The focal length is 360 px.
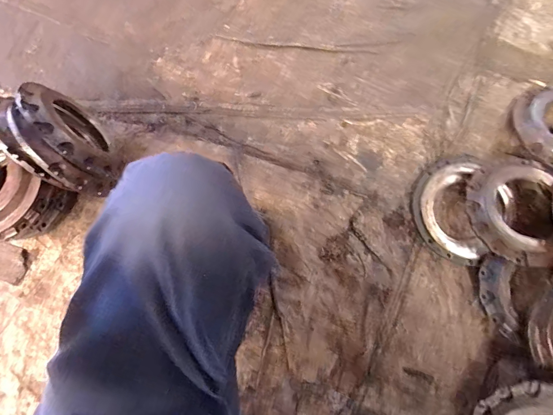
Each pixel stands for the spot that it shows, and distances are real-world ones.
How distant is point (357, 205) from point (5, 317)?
712 millimetres

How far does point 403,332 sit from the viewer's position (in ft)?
2.220

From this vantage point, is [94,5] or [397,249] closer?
[397,249]

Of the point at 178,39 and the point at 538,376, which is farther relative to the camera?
the point at 178,39

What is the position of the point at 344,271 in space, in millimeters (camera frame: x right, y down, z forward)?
(132, 126, 701)

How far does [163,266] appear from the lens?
10.76 inches

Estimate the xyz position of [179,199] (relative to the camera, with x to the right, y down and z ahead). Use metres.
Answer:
(-0.076, -0.006, 0.281)

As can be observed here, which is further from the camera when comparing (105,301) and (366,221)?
(366,221)

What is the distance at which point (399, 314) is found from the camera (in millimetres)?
683

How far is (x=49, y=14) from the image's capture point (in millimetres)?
789

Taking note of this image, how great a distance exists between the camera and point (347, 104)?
2.505ft

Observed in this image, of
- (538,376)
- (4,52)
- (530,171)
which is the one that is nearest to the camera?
(538,376)

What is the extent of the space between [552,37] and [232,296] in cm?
88.5

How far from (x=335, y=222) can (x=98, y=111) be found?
1.769 feet

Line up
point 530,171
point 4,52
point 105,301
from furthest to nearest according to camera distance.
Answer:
point 4,52 → point 530,171 → point 105,301

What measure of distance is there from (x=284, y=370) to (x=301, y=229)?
26.4cm

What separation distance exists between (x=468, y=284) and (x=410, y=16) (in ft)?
1.905

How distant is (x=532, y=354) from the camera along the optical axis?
1.961ft

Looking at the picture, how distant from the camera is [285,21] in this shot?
79.5 centimetres

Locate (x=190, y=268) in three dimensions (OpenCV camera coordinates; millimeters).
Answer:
(-68, 48, 285)

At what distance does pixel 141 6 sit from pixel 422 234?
2.543 feet

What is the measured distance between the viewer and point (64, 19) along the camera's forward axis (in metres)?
0.788

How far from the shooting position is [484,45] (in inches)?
30.58
